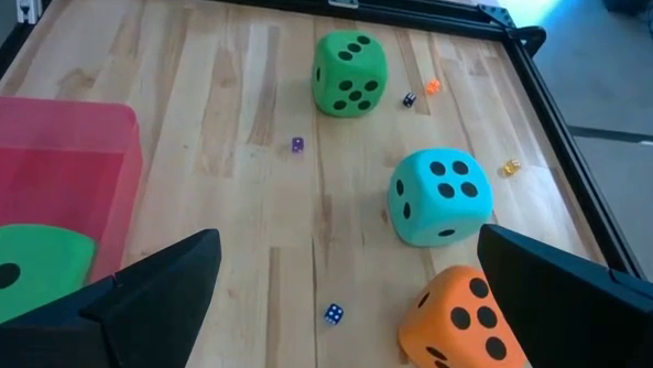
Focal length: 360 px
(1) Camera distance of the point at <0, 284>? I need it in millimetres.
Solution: 229 millimetres.
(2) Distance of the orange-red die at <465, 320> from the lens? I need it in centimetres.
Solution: 27.6 centimetres from the camera.
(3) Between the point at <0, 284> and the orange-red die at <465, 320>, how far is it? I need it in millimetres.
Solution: My estimate is 324 millimetres.
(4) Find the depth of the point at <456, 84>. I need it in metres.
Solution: 0.561 metres from the camera.
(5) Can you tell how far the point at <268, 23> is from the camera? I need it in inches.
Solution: Maybe 21.8 inches.
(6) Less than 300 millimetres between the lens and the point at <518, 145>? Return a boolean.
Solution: false
